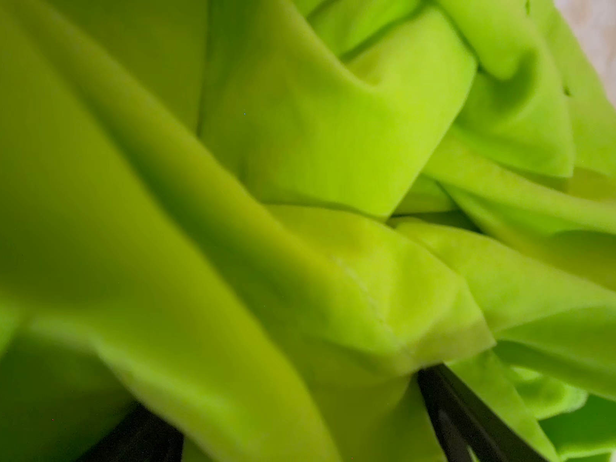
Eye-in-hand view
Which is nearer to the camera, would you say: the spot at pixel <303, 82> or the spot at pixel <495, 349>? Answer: spot at pixel <303, 82>
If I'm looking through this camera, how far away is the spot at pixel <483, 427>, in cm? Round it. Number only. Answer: 6
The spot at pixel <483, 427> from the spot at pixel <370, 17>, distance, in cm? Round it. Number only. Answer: 10
